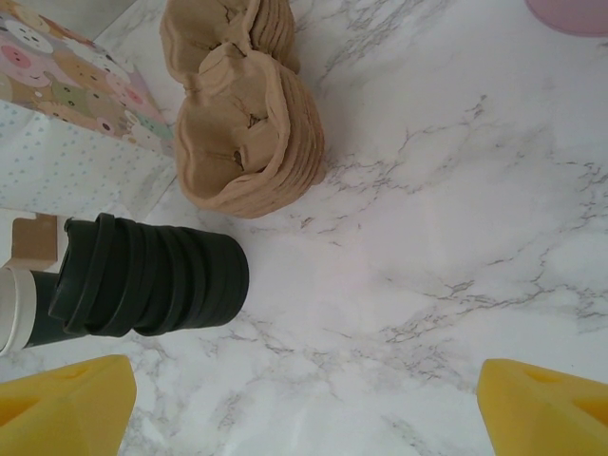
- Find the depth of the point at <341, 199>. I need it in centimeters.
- 29.8 cm
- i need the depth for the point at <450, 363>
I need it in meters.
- 0.238 m
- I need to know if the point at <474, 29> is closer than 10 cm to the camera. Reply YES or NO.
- NO
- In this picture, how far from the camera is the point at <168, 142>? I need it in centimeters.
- 41.9 cm
